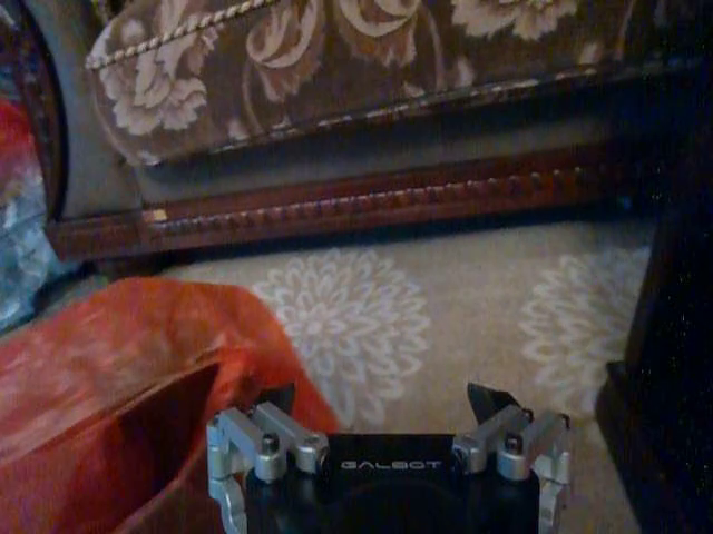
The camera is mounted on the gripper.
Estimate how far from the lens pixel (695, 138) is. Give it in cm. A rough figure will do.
32

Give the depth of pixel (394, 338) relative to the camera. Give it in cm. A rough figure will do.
67

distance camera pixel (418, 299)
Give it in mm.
730

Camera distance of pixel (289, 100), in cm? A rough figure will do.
61

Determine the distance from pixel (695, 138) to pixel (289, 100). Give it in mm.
525

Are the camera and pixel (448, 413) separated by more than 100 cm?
no

